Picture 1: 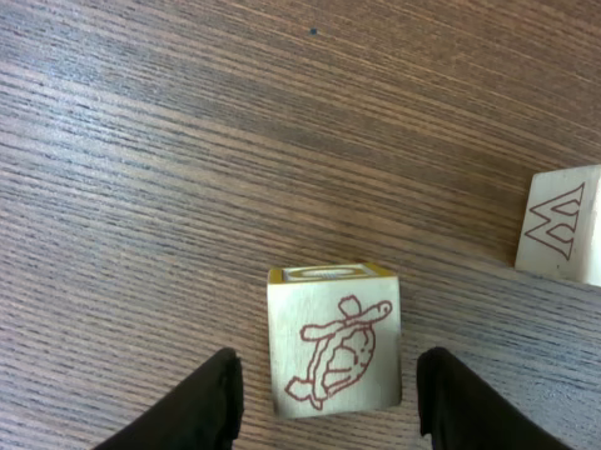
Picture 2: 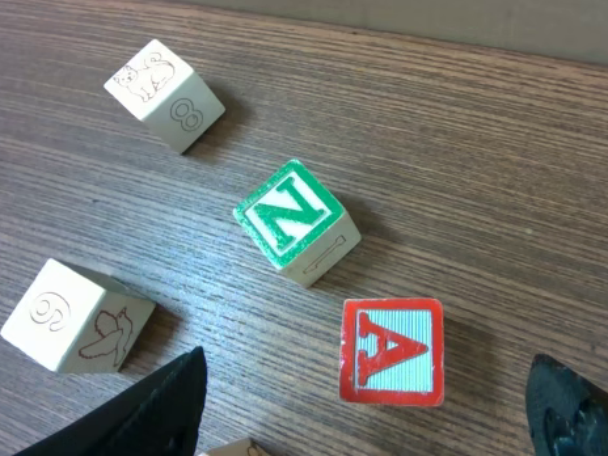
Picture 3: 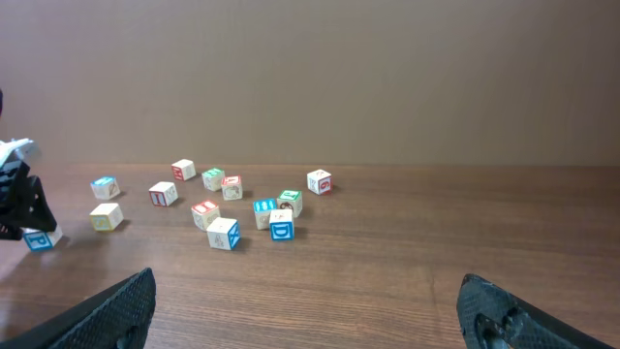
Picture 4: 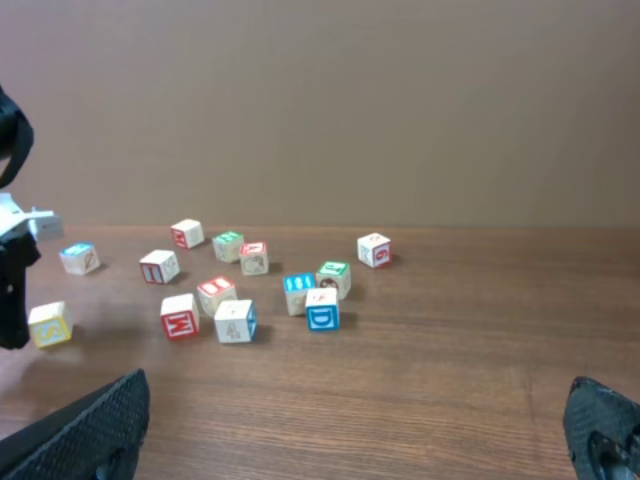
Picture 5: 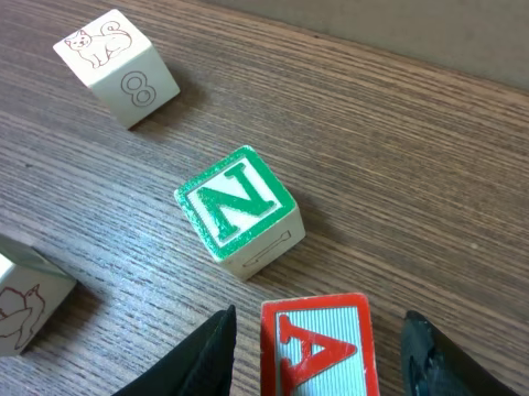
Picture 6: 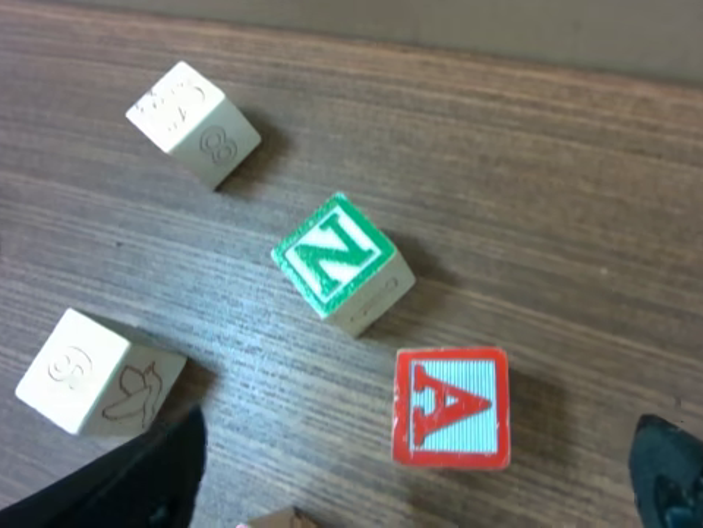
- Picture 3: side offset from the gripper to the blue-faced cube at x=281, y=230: Left 4 cm
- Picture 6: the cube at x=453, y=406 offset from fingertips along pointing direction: 2 cm
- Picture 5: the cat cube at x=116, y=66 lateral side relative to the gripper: Left
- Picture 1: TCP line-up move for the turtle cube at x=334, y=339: Right 0 cm, up 1 cm
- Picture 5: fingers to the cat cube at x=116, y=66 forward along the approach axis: 7 cm
